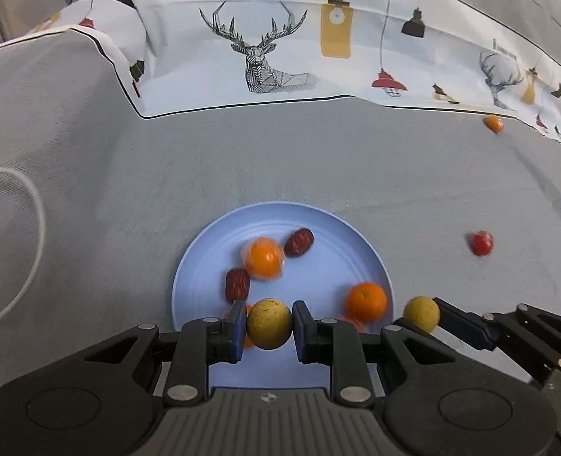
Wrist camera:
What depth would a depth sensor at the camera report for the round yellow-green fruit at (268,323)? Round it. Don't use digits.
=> twelve centimetres
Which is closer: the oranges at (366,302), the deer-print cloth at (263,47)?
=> the oranges
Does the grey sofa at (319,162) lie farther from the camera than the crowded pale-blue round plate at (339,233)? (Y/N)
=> Y
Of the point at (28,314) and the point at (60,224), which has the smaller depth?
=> the point at (28,314)
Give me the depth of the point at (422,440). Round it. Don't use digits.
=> four centimetres
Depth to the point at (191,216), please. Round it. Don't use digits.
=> thirty centimetres
